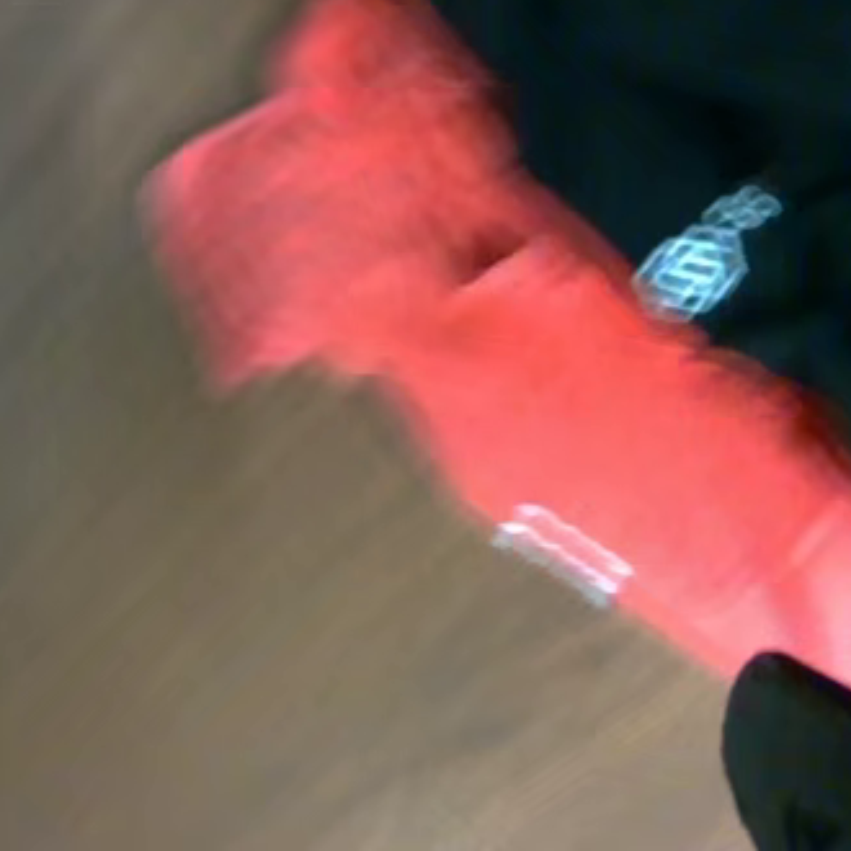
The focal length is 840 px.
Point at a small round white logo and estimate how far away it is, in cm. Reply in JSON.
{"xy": [707, 254], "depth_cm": 24.8}
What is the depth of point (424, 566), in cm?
31.8
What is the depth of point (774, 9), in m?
0.24
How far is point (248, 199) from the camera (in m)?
0.31
